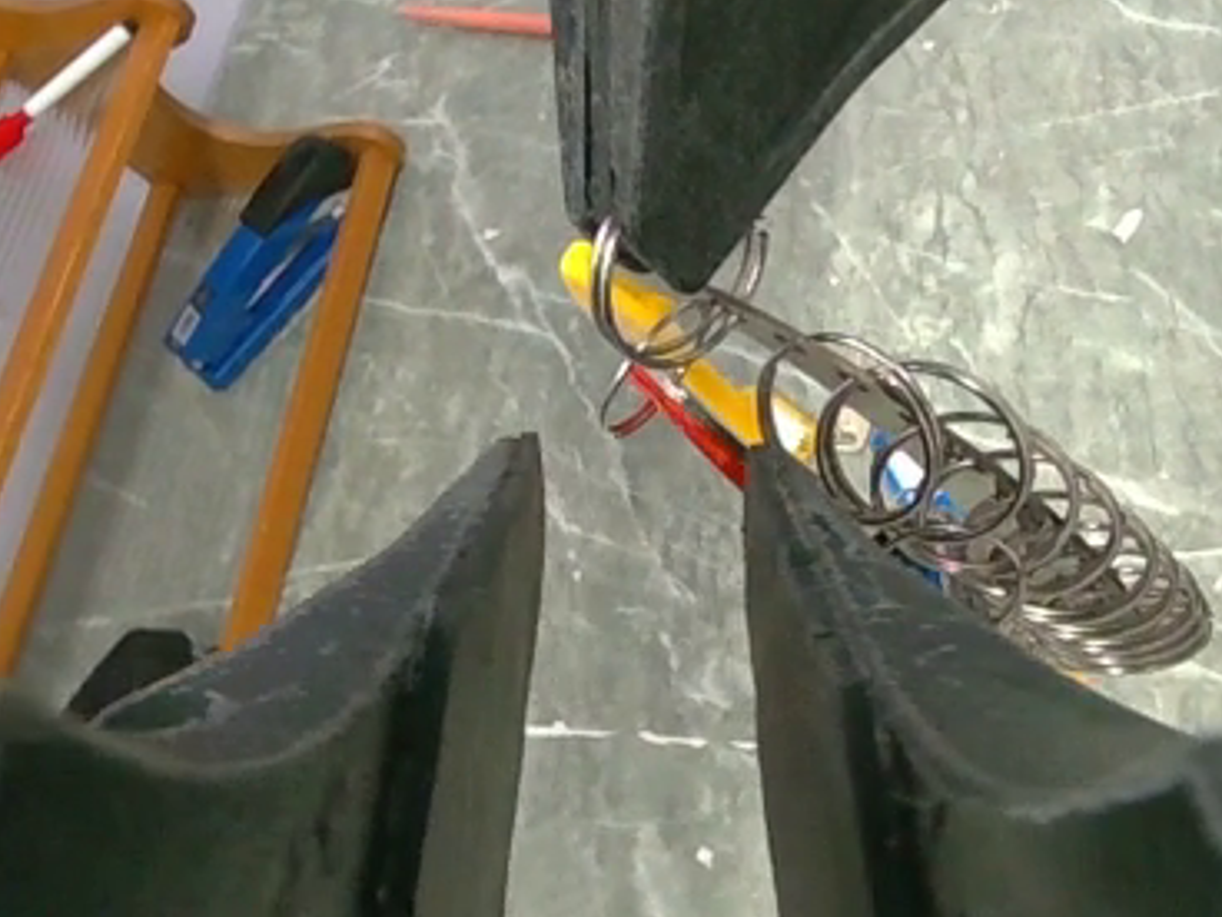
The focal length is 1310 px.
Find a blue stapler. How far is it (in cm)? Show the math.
Position in the image: (263, 274)
Edge pixels: (201, 377), (342, 148)
Size in the image = √((342 - 201)² + (377 - 148)²) = 269 px
Physical size ≈ 15.0 cm
Depth = focal length × physical size / size in the image = 1310 × 15.0 / 269 = 73.0 cm
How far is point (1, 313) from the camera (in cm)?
62.7
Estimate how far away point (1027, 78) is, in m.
0.613
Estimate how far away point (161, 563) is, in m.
0.702
